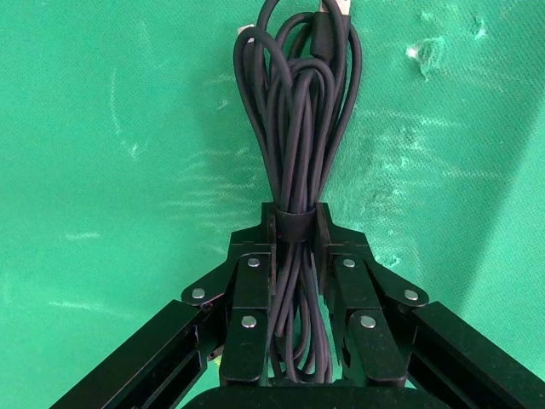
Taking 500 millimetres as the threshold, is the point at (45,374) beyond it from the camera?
no

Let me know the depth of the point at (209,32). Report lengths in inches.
6.3 inches

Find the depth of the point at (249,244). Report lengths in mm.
135 millimetres

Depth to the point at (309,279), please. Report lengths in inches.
6.2 inches

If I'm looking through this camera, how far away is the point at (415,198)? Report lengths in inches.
6.7 inches

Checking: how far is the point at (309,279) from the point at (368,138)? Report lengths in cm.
6.8 centimetres

